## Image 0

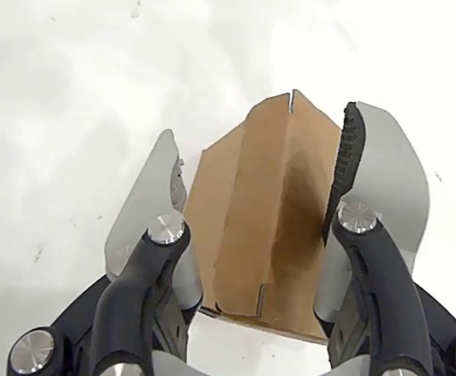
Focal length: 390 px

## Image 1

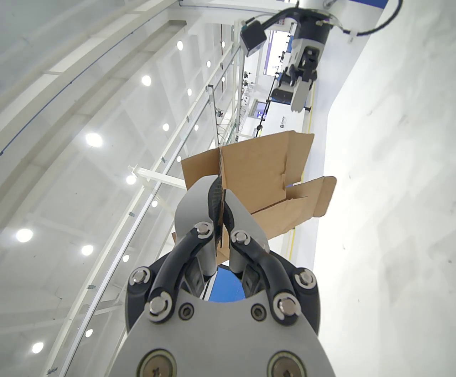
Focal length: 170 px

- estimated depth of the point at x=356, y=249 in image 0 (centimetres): 8.1
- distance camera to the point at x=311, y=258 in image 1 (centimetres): 192.1
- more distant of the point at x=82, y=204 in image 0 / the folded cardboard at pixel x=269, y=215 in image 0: point at x=82, y=204 in image 0
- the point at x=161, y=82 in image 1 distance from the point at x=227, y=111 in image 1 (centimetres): 287.7
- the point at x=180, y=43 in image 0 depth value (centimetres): 23.4
